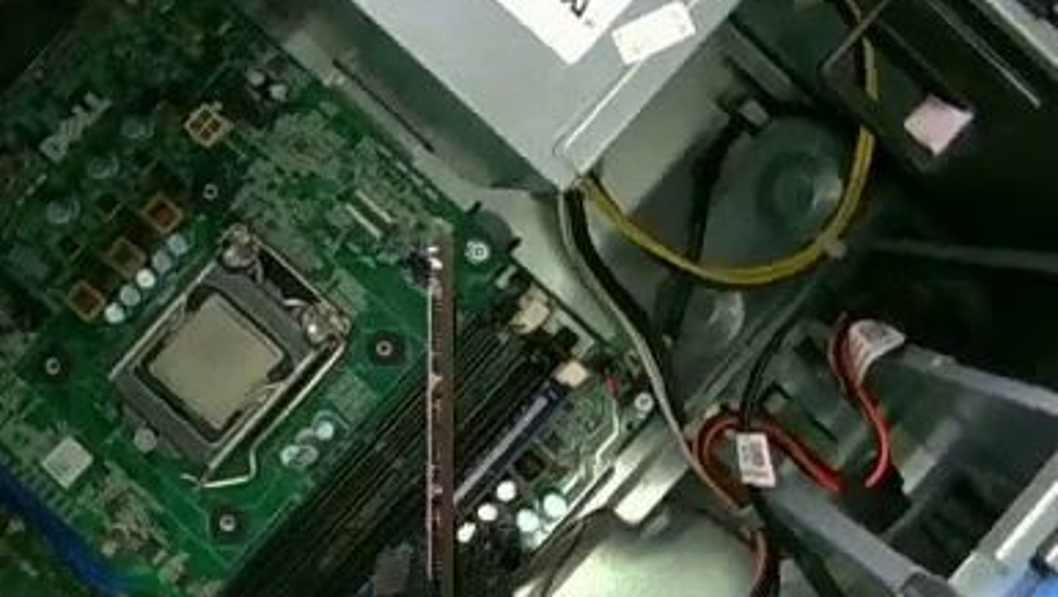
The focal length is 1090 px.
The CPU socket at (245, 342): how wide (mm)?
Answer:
About 66 mm
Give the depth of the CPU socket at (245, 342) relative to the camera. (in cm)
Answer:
About 34.2 cm
